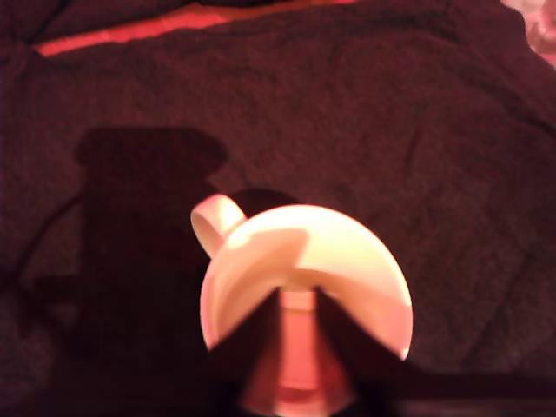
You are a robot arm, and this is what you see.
Input: Can you tell if the point at 440,75 is more than 20 in away from the camera? Answer yes or no.
Output: No.
Input: does the camera sit more than 4 in from the point at 90,162
Answer yes or no.
Output: Yes.
Input: How far off is the point at 224,154 from whoever took this picture?
Output: 10.5 in.
